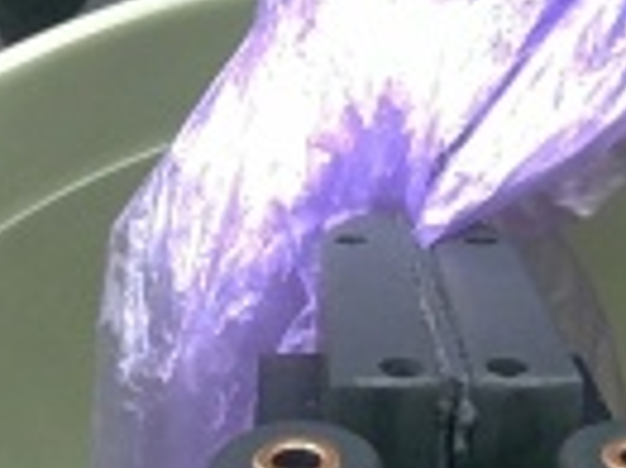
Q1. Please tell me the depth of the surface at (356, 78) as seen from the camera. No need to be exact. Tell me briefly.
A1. From where the picture was taken, the surface at (356, 78) is about 13 cm away.

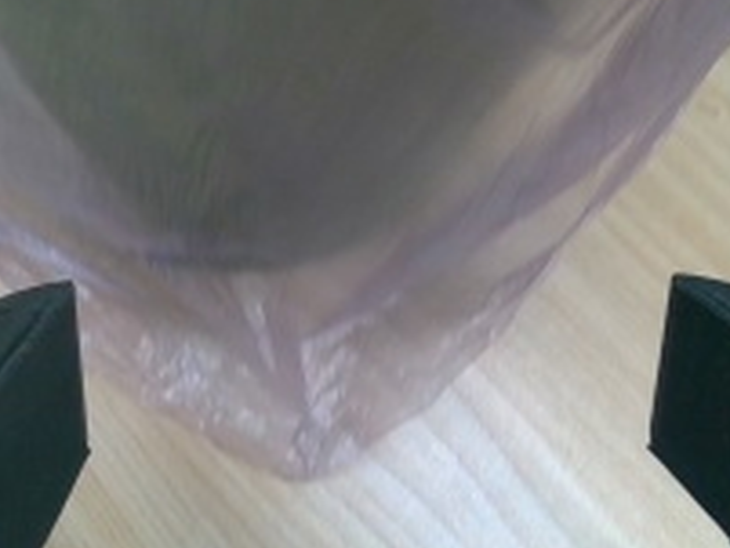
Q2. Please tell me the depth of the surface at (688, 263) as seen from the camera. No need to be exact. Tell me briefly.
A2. From where the picture was taken, the surface at (688, 263) is about 27 cm away.

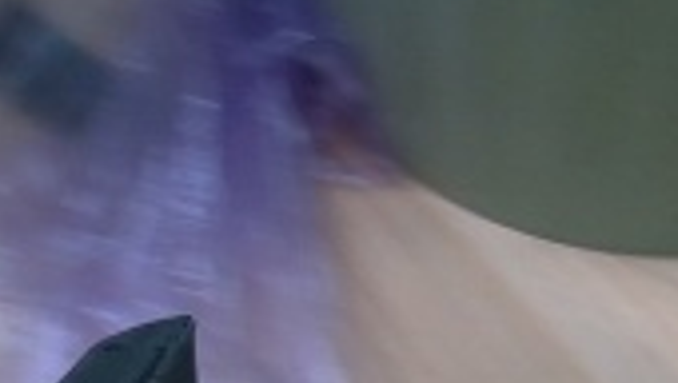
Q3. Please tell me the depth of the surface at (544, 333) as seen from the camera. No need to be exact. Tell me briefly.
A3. From where the picture was taken, the surface at (544, 333) is about 16 cm away.

